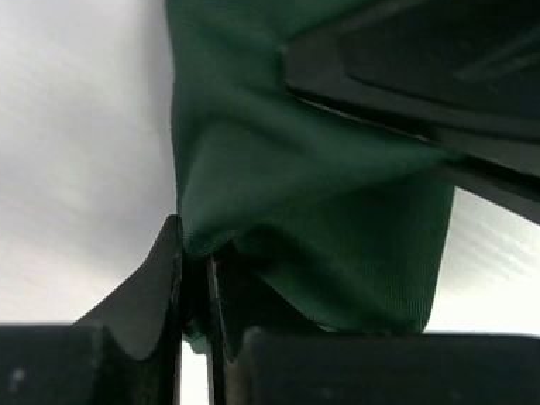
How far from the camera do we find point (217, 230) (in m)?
0.12

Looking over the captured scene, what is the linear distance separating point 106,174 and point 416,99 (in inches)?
3.57

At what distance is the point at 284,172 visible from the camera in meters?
0.12

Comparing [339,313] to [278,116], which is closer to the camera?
[278,116]

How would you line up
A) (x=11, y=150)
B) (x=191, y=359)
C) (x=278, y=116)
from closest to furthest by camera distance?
(x=278, y=116) → (x=11, y=150) → (x=191, y=359)

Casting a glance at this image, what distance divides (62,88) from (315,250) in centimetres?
7.9

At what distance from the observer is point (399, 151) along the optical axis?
10.5cm

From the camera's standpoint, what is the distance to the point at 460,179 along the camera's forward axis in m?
0.11

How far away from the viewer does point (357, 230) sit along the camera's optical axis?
0.15 m

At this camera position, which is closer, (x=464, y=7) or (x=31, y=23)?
(x=464, y=7)

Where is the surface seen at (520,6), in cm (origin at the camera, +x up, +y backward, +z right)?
(3.1, -9.1, 4.0)

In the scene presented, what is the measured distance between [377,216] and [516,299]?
0.07 meters

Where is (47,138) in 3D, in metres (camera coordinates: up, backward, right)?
(0.017, -0.144, -0.060)

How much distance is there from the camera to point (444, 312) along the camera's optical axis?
0.601ft

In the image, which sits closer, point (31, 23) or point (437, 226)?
point (31, 23)

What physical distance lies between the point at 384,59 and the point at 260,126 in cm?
3.3

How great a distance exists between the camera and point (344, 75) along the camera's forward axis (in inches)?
3.95

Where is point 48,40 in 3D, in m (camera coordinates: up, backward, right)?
(0.042, -0.134, -0.057)

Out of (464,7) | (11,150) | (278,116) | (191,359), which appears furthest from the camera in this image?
(191,359)

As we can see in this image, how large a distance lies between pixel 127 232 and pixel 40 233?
2.5cm

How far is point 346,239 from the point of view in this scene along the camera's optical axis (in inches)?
5.89

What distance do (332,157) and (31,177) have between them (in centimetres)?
8.6

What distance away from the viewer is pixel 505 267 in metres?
0.18
